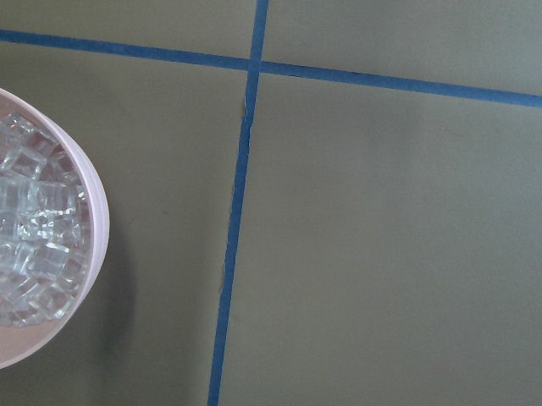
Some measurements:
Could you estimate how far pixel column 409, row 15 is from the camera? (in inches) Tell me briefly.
13.5 inches.
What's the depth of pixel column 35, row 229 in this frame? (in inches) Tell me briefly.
Estimated at 11.5 inches.
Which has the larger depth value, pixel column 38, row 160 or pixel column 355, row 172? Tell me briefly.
Farther: pixel column 355, row 172
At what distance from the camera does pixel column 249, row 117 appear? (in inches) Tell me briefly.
13.7 inches.
